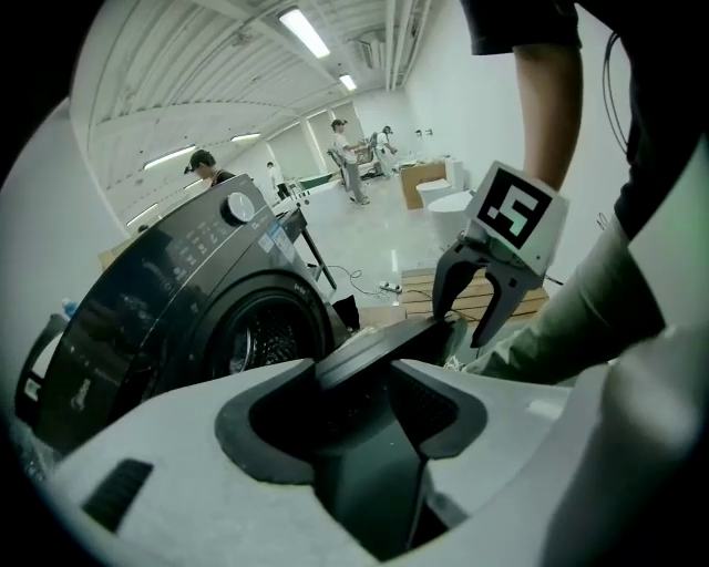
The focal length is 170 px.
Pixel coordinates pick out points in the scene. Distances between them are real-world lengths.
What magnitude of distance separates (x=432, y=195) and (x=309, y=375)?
7.908 feet

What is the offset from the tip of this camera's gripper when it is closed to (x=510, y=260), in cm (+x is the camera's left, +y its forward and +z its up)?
(-14.7, 2.2, 7.3)

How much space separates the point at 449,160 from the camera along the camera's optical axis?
1.751m

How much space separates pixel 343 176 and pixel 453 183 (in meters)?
2.161

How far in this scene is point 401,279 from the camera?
1383 mm

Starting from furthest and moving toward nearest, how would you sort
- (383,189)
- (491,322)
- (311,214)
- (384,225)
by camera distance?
(383,189), (311,214), (384,225), (491,322)

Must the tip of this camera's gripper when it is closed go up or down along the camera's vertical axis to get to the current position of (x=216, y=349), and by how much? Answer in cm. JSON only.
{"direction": "down", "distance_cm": 6.3}

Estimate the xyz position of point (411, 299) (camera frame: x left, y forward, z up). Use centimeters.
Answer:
(-38.5, 111.2, -13.5)

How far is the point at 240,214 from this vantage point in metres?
0.275

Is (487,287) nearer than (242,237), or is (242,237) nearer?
(242,237)

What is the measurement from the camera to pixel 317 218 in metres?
3.169

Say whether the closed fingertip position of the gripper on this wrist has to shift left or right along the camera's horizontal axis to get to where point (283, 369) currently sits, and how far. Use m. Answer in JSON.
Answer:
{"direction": "left", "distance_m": 0.046}

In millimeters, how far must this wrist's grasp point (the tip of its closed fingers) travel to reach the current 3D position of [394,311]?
894

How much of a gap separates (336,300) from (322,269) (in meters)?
0.319

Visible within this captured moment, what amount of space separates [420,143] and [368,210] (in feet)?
8.460

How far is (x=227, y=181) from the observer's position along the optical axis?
26.5 cm

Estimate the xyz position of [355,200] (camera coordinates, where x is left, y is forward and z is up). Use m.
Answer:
(0.009, 3.462, 1.735)

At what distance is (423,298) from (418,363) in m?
1.092

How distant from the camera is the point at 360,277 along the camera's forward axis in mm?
1708

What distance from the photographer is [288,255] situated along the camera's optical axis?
1.397ft

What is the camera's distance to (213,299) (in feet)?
0.731

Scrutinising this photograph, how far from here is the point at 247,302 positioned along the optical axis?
11.80 inches

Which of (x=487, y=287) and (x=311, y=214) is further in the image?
(x=311, y=214)

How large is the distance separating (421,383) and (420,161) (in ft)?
9.890

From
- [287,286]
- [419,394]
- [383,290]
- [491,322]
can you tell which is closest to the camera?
[419,394]

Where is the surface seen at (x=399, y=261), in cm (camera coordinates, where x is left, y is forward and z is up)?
(-45.8, 170.9, 19.0)

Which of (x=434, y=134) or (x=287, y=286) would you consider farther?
(x=434, y=134)
